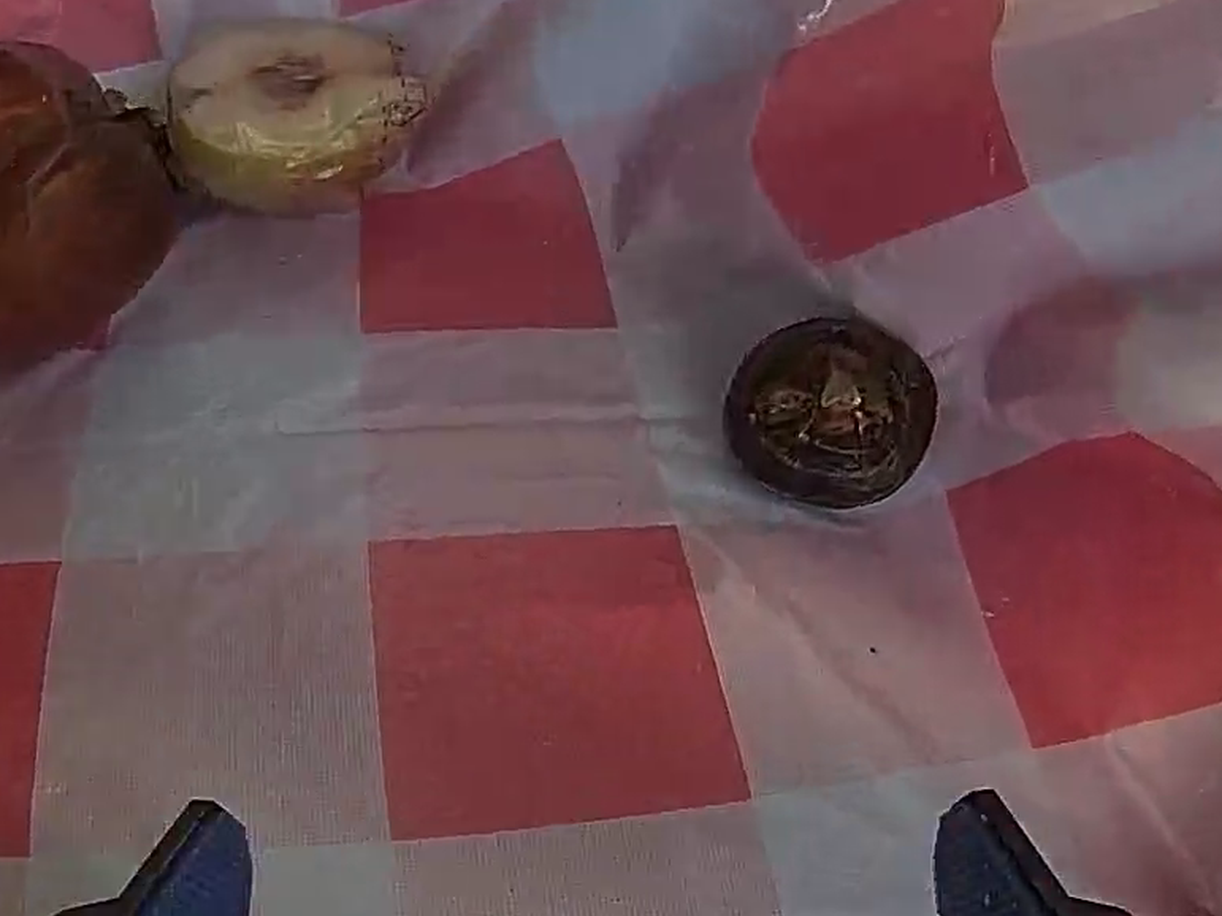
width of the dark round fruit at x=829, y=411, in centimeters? approximately 3.9 cm
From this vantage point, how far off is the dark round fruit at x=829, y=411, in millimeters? approximately 173 mm
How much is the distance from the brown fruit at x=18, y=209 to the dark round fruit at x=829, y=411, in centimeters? approximately 15.1 cm
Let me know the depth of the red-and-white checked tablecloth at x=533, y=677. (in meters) approximately 0.157 m
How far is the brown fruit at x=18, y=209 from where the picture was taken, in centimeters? approximately 14.2 cm
